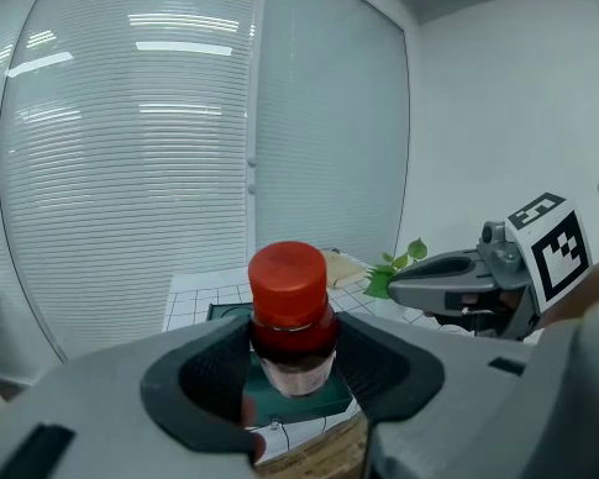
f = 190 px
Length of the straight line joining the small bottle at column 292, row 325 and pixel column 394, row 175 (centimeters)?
I'd say 128.4 cm.

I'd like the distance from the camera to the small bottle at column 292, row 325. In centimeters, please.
Approximately 8.8 cm.

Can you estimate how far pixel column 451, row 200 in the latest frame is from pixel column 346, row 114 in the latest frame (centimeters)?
It's about 80.7 cm.

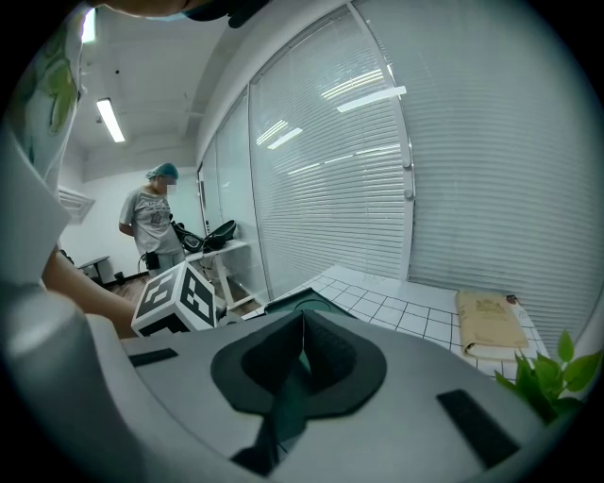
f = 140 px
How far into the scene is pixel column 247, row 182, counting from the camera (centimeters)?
Roughly 118.2 cm.

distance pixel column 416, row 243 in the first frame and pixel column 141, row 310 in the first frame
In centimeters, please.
Best guess: 102.4 cm.

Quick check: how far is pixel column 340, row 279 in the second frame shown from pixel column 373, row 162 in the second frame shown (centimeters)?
My estimate is 47.6 cm.

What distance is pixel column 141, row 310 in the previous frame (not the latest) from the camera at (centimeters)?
Estimated at 60.2 cm.

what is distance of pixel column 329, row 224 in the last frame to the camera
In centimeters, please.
Maybe 68.5 cm.

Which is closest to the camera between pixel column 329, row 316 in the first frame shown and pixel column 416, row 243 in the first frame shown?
The nearer one is pixel column 329, row 316 in the first frame shown.

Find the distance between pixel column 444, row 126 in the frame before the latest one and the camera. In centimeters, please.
87.9 cm.

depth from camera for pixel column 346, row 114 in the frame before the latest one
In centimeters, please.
80.8 cm or so.

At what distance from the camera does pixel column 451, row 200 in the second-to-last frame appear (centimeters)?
Around 95.1 cm.

